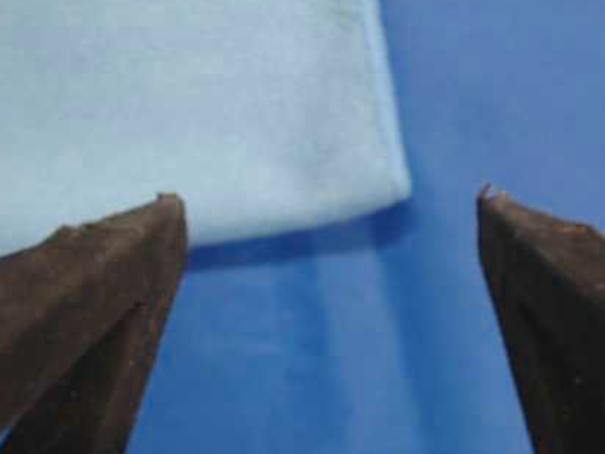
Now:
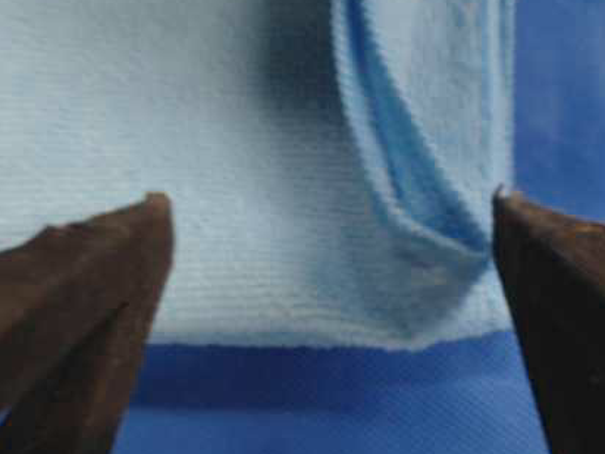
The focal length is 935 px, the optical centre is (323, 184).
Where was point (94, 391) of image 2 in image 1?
on the gripper
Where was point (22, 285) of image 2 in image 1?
on the gripper
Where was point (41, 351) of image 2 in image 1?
on the gripper
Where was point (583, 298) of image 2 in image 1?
on the gripper
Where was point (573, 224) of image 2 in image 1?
on the gripper
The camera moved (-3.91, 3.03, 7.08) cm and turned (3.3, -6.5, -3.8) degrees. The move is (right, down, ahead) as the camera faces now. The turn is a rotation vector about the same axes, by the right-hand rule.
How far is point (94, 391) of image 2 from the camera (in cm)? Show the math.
Match in image 1: it moves with the camera, so can't triangulate
Estimated depth ≈ 13.2 cm
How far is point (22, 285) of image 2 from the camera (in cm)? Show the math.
Match in image 1: it moves with the camera, so can't triangulate
Estimated depth ≈ 11.1 cm
